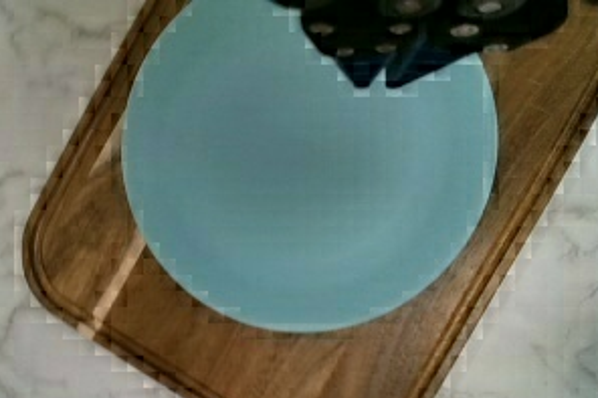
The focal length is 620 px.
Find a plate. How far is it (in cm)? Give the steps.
Location: (310, 184)
Opposite edges: (126, 127), (477, 221)
Apparent span = √((477 − 126)² + (221 − 127)²) = 363 px
Real span ≈ 24.8 cm
Distance = focal length × real span ÷ apparent span = 620 × 24.8 ÷ 363 = 42.4 cm
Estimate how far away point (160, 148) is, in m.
0.447
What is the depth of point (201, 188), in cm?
44.7
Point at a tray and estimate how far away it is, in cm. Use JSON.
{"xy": [324, 394], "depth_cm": 43.6}
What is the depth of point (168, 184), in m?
0.447
